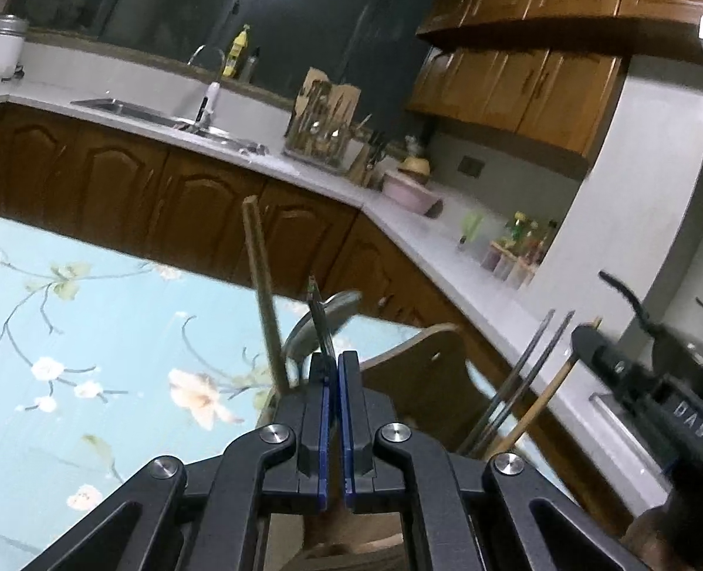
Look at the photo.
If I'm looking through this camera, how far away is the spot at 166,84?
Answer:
134 centimeters
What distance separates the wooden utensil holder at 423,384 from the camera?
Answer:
15 centimeters
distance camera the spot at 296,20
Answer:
152 centimeters
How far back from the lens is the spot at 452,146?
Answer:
189 centimeters
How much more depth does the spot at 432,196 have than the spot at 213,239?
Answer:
44 centimeters
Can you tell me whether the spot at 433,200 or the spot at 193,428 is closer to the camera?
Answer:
The spot at 193,428
